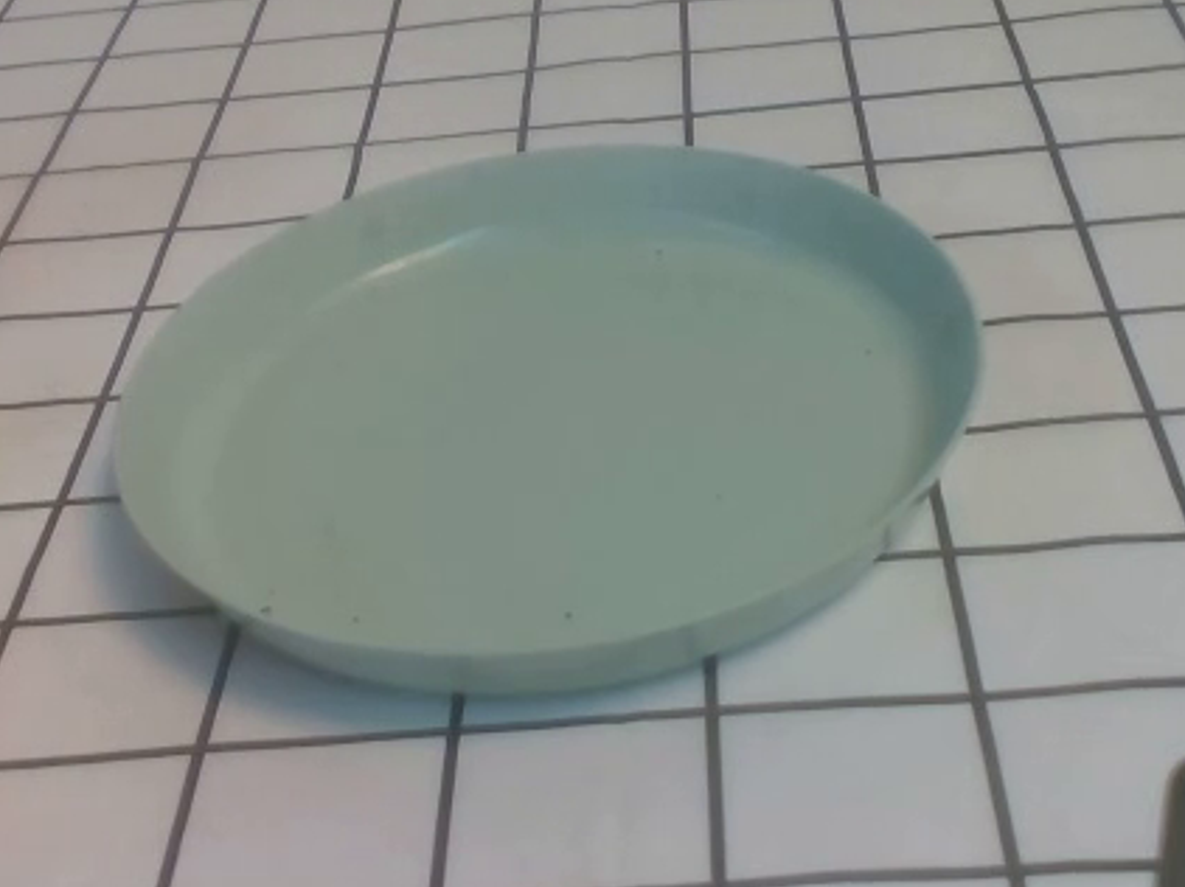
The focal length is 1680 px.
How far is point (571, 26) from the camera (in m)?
0.553
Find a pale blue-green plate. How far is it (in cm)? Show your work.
Pixel: (557, 419)
Endpoints: (119, 475), (977, 368)
Apparent size = sqrt((977 - 119)**2 + (475 - 368)**2) = 865 px
True size ~ 18.1 cm
Depth = focal length * true size / apparent size = 1680 * 18.1 / 865 = 35.2 cm
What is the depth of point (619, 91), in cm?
51.5
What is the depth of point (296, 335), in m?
0.413
